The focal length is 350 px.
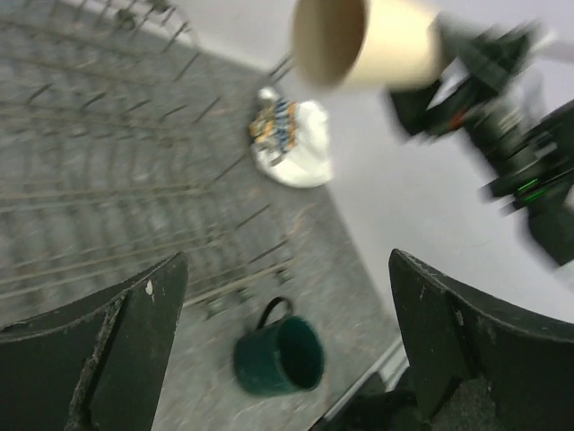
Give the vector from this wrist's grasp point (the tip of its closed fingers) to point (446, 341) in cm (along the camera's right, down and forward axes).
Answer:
(4.4, 1.5, -5.4)

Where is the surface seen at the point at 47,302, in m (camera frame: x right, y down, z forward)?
(-0.232, 0.081, 0.331)

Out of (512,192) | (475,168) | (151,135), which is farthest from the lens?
(475,168)

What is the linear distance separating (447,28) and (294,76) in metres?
0.693

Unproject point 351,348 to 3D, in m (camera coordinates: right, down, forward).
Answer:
(0.106, 0.237, 0.631)

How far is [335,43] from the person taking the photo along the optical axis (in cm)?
27.4

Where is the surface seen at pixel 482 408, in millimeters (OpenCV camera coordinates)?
(43, 43, 77)

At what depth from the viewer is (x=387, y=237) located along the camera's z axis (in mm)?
820

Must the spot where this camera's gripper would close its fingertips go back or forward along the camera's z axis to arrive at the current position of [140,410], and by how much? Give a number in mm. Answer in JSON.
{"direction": "back", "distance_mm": 46}

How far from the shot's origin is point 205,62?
27.99 inches

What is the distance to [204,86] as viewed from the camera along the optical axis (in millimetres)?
671

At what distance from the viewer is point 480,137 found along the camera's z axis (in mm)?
347

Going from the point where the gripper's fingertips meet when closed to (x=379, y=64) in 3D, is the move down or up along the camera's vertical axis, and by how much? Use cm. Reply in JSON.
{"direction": "up", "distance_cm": 12.8}

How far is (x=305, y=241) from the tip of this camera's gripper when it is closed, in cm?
53.0

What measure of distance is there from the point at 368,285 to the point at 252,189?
1.124 ft

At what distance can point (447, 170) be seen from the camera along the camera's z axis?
2.403 feet

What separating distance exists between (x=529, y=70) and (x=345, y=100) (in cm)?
37.4

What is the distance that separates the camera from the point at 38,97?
41.6cm

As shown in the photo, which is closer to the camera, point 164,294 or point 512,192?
point 164,294

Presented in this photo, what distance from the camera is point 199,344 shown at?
1.389ft

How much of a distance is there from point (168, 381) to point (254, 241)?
9.96 inches

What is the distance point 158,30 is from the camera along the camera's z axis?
0.651m

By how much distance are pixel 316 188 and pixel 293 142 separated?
0.507 ft

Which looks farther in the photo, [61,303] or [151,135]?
[151,135]

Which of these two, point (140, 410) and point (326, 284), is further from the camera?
point (326, 284)

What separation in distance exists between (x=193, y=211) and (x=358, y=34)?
336 millimetres

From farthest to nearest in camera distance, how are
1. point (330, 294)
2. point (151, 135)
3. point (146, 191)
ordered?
1. point (330, 294)
2. point (151, 135)
3. point (146, 191)
